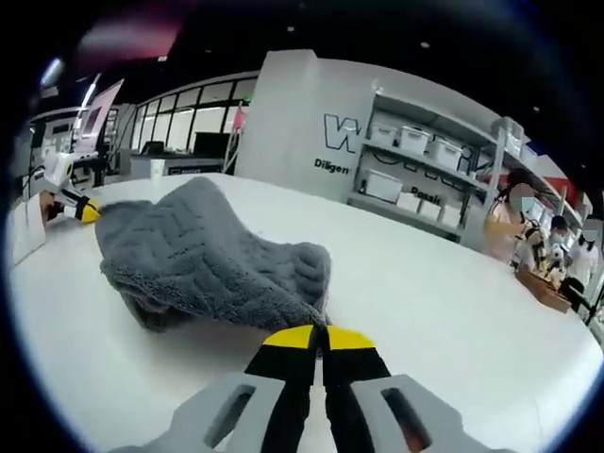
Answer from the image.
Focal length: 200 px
(1) How far into the scene is the point at (165, 150), counting from the camera?
1: 14ft
2: 8ft
Solution: 2
(2) If you measured straight from the point at (429, 181) to the point at (327, 89) with a ruler, what would you get?
1: 18ft
2: 6ft
3: 10ft
Solution: 2
(3) How much distance separates the camera from the point at (327, 89)?
1: 7ft
2: 4ft
3: 3ft
Solution: 1
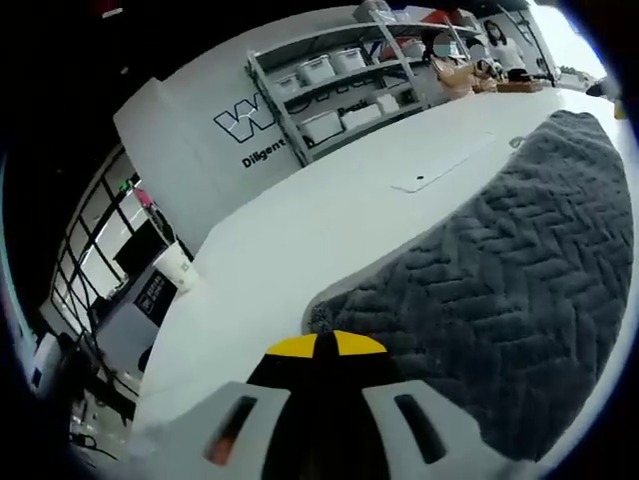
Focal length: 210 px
(4) How far into the scene is the point at (313, 111), counting from the camera?
1: 4ft
2: 14ft
3: 7ft
Solution: 3
(5) If you measured straight from the point at (212, 174) to the point at (167, 146) with a ruler, what would you get?
1: 10ft
2: 5ft
3: 2ft
Solution: 3
(6) How much distance separates the camera from the point at (212, 174)?
1: 7ft
2: 4ft
Solution: 1
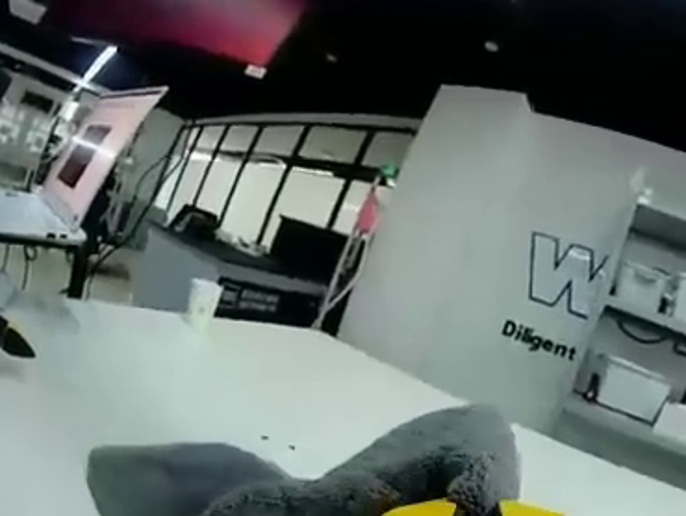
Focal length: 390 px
(7) How far into the scene is the point at (329, 322), counting from the camera?
1: 3ft
2: 10ft
3: 5ft
4: 1ft
Solution: 2
(8) If you measured straight from the point at (555, 132) to the point at (329, 322) with a ruler, what would you get?
1: 7ft
2: 12ft
Solution: 1
(9) How much distance separates the camera from the point at (510, 179)?
1: 18ft
2: 8ft
Solution: 2
